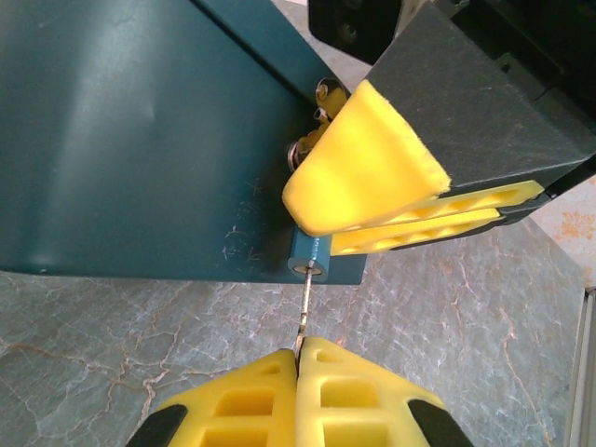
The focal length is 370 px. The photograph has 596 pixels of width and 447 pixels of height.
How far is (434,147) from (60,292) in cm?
19.5

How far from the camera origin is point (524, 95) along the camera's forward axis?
0.299 ft

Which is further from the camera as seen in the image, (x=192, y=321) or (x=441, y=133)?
(x=192, y=321)

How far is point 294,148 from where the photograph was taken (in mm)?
106

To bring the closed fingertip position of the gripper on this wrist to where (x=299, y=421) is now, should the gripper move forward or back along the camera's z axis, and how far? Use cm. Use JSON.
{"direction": "back", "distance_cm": 3.5}

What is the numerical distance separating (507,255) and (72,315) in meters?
0.507

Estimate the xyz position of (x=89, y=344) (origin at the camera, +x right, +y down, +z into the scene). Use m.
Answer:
(-0.103, 0.060, 0.183)

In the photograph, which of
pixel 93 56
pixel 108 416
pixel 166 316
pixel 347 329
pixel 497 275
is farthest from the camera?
pixel 497 275

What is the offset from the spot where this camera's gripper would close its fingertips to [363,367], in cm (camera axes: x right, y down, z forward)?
(1.4, -0.4, -1.6)

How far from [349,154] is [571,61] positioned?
66mm

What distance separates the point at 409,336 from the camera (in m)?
0.301

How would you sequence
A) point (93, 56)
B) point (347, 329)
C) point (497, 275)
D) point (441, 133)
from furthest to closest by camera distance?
point (497, 275), point (347, 329), point (441, 133), point (93, 56)

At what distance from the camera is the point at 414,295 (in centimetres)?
33.8

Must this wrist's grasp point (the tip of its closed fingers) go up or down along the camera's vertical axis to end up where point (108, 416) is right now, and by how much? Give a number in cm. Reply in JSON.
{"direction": "down", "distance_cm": 5.5}

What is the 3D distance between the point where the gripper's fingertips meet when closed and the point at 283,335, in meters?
0.154

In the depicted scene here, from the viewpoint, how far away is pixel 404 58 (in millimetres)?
95

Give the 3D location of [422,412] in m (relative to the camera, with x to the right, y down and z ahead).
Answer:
(0.021, 0.031, 0.060)

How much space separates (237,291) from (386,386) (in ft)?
0.608

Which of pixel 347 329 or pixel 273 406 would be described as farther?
pixel 347 329

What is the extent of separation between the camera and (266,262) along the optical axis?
0.107 metres

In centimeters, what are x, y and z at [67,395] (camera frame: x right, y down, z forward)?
(-10.4, 7.8, 16.6)

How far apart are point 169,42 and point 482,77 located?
0.247 feet

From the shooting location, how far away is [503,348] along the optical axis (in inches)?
14.06

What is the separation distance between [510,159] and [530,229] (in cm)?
61.0

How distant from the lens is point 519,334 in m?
0.387

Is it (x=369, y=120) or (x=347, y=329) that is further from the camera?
(x=347, y=329)

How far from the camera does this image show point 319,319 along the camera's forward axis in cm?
26.6
